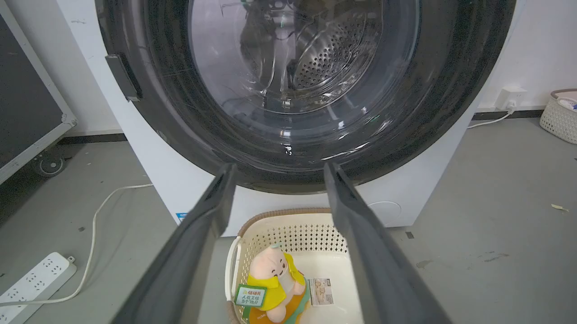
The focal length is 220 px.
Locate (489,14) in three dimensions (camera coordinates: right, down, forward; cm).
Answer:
(23.2, -16.2, 23.2)

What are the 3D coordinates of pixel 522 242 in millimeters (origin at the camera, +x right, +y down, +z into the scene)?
(633, 227, 547)

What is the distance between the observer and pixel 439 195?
0.686 m

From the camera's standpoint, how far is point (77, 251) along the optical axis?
23.90 inches

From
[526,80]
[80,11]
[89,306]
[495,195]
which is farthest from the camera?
[526,80]

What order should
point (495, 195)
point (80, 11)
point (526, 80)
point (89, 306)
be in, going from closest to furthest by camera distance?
point (80, 11)
point (89, 306)
point (495, 195)
point (526, 80)

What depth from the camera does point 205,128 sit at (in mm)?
342

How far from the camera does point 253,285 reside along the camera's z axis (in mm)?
382

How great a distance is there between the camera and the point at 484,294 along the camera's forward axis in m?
0.466

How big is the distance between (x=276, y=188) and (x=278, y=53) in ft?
0.751

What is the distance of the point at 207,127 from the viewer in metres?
0.342

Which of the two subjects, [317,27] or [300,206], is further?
[300,206]

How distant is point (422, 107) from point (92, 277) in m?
0.830

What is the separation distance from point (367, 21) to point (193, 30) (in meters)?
0.246

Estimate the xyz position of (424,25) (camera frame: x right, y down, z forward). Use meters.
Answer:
(0.178, -0.169, 0.272)

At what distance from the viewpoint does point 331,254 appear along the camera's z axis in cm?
54.8

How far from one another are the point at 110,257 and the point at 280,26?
2.361 feet

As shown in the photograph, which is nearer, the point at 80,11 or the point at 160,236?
the point at 80,11

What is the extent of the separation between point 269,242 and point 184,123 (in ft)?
1.105

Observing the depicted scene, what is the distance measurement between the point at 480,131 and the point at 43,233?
168.6 centimetres

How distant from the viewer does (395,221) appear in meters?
0.559

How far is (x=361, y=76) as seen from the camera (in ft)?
1.194
